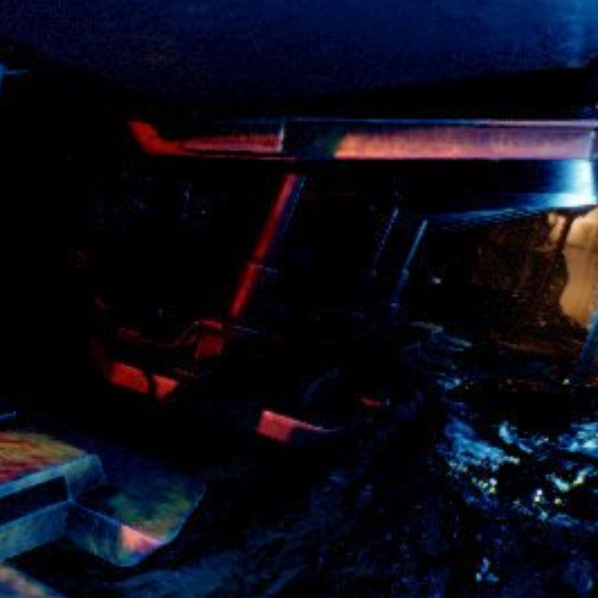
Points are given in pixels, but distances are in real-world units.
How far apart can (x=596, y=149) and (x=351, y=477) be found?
2.14 meters

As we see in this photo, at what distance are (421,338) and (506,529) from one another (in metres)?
5.31

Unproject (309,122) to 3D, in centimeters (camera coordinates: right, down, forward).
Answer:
(4, -102, 416)

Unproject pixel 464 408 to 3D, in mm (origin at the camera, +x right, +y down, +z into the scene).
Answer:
(1510, 1017, 7062)

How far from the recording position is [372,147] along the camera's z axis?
13.3 feet

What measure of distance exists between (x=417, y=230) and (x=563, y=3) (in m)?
7.73

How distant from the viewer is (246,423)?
14.5ft

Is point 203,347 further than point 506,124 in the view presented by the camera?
Yes

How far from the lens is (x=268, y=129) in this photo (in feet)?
13.7

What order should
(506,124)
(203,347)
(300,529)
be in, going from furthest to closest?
(203,347), (506,124), (300,529)

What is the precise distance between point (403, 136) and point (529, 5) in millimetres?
2080

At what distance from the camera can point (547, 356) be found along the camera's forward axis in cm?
1313

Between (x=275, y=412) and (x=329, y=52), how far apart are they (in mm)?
2591

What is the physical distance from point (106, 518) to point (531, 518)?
245 cm

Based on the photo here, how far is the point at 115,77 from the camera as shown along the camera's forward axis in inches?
98.4

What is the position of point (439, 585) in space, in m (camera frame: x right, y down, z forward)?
(0.56, 1.19, 3.11)

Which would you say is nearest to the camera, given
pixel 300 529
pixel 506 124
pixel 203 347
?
pixel 300 529

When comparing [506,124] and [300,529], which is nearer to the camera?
[300,529]

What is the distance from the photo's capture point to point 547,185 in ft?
15.9

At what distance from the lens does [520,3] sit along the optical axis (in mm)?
1912

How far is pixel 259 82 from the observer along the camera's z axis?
2601 millimetres

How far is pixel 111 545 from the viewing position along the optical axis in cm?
252

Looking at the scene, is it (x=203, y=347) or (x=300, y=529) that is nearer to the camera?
(x=300, y=529)
